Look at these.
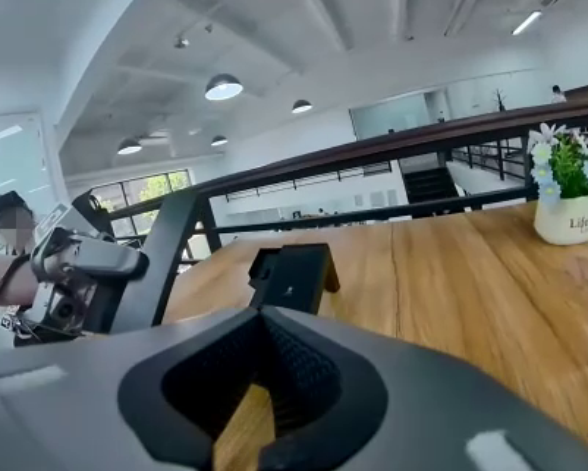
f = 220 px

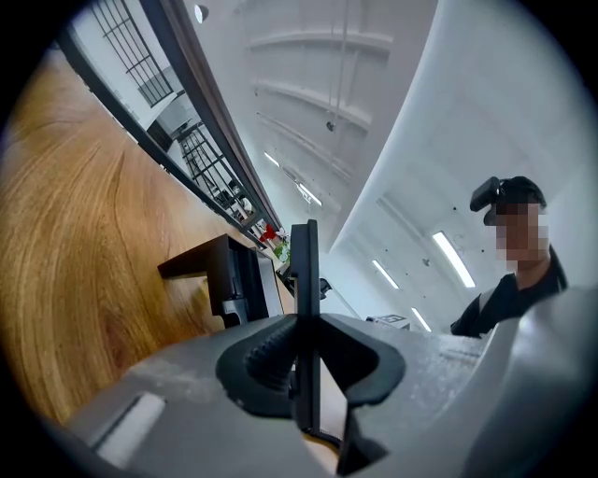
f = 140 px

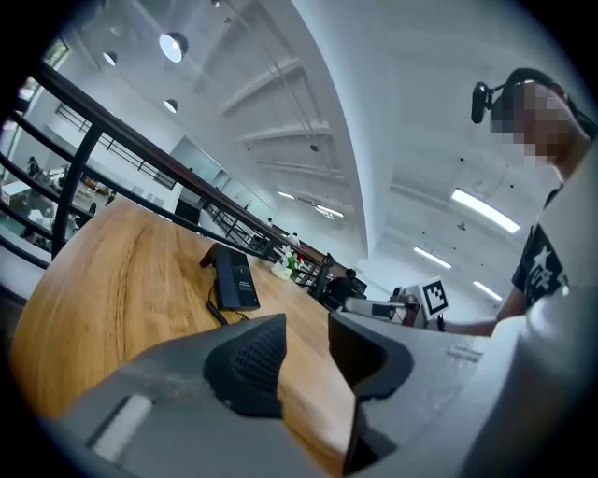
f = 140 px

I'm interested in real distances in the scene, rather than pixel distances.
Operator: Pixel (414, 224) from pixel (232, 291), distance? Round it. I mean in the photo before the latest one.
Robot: 3.6 m
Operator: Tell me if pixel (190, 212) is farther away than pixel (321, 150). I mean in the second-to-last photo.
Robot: no
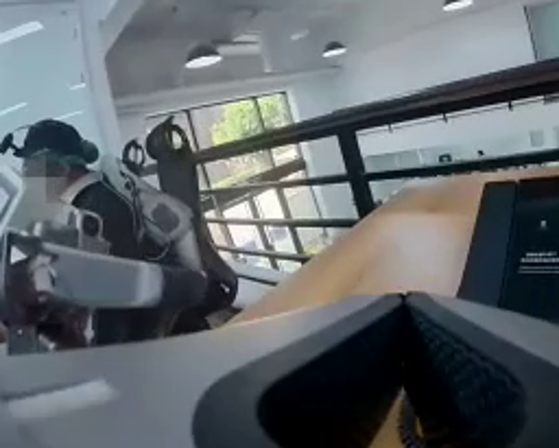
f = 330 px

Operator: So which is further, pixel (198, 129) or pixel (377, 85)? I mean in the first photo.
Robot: pixel (198, 129)
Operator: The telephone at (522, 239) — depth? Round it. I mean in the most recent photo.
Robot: 0.3 m
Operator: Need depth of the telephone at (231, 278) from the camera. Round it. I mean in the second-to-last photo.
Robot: 0.3 m
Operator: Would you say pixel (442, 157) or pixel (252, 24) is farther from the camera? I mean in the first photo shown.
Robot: pixel (442, 157)
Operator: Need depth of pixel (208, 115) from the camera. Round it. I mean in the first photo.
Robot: 5.1 m
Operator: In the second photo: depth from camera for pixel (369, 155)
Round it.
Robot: 1.2 m
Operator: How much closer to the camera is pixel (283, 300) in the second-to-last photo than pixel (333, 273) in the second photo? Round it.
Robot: 4.2 m
